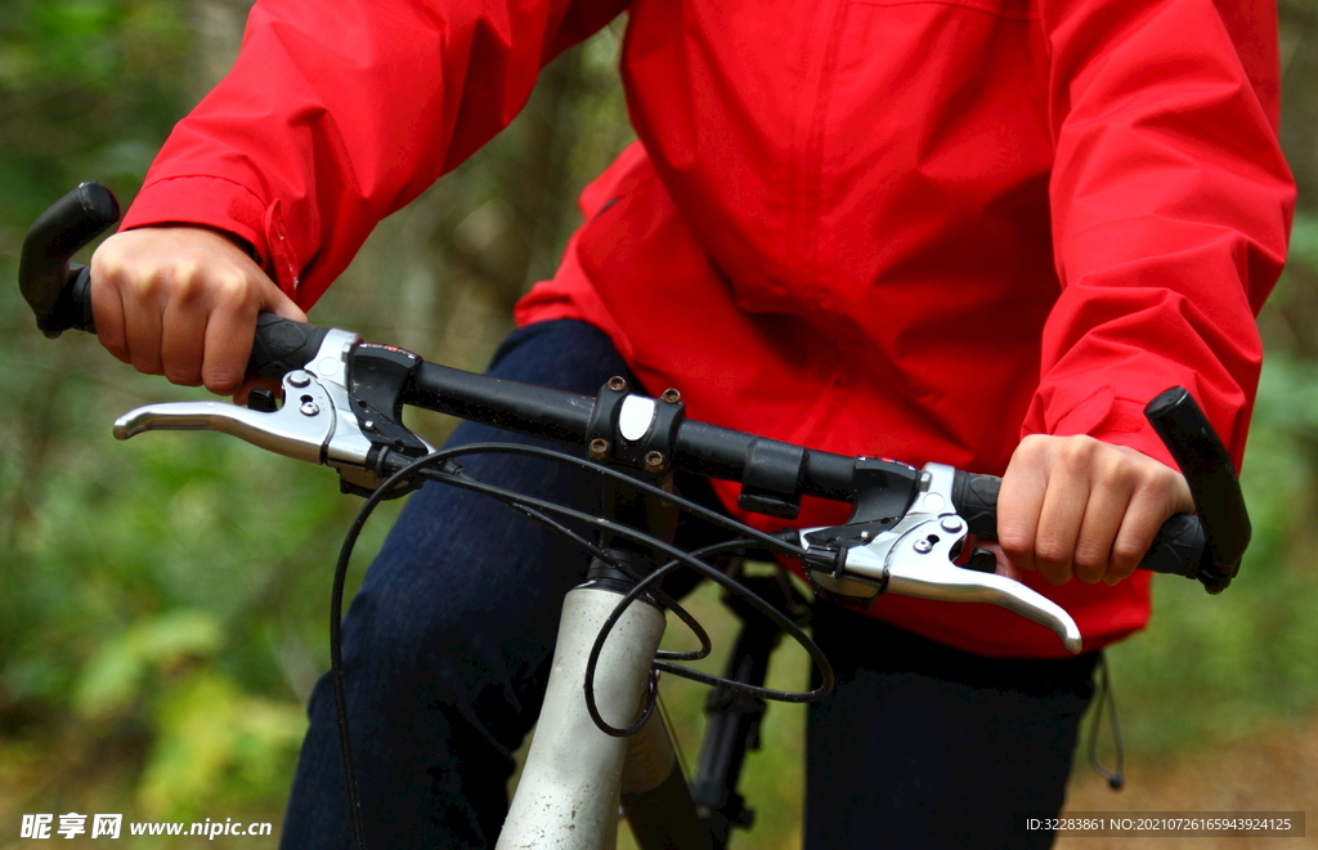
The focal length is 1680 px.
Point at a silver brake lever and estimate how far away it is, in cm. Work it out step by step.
Position in the image: (288, 425)
Edge pixels: (115, 421), (429, 446)
Span in the image = √((429 - 115)² + (446 - 421)²) = 315 px
Actual span ≈ 14.3 cm
Distance from the camera = focal length × actual span / span in the image = 1680 × 14.3 / 315 = 76.3 cm
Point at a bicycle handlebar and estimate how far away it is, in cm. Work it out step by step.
Position in the image: (675, 433)
Edge pixels: (19, 276), (1247, 544)
Span in the image = √((1247 - 19)² + (544 - 276)²) = 1257 px
Actual span ≈ 57.1 cm
Distance from the camera = focal length × actual span / span in the image = 1680 × 57.1 / 1257 = 76.3 cm
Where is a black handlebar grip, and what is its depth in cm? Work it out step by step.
Position in the image: (1157, 559)
Edge pixels: (951, 496), (1202, 554)
Span in the image = √((1202 - 951)² + (554 - 496)²) = 258 px
Actual span ≈ 11.3 cm
Distance from the camera = focal length × actual span / span in the image = 1680 × 11.3 / 258 = 73.6 cm
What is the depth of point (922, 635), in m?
1.088
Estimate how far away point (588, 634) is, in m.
0.771
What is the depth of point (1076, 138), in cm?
87.6
